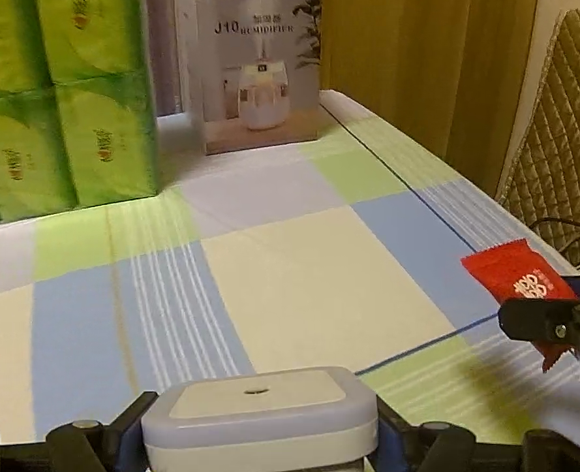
[request] In this image, which is closer: point <69, 54> or point <100, 229>?
1: point <100, 229>
2: point <69, 54>
[reply] 2
[request] Between point <136, 289> and point <462, 237>, which is nearer the lens?
1: point <136, 289>
2: point <462, 237>
[reply] 1
[request] Which is further into the scene, point <126, 320> or point <520, 55>?
1: point <126, 320>
2: point <520, 55>
[reply] 2
[request] How far does the camera sit from point <68, 258>?
1: 360 millimeters
2: 692 millimeters
[reply] 1
[request] I'm wondering how far point <126, 320> is from point <68, 258>.
1: 20 millimeters
2: 43 millimeters
3: 91 millimeters
[reply] 3
